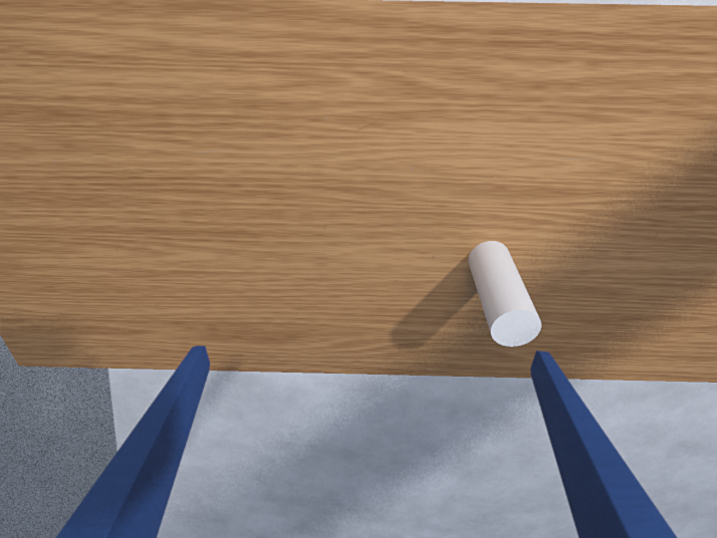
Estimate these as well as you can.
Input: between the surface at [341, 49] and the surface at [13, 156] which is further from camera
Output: the surface at [13, 156]
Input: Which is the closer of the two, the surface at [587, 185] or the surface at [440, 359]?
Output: the surface at [587, 185]
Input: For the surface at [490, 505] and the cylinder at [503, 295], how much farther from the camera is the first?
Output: 22.6 centimetres
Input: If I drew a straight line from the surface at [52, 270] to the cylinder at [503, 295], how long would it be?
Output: 28.8 centimetres
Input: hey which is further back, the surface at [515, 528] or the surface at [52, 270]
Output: the surface at [515, 528]
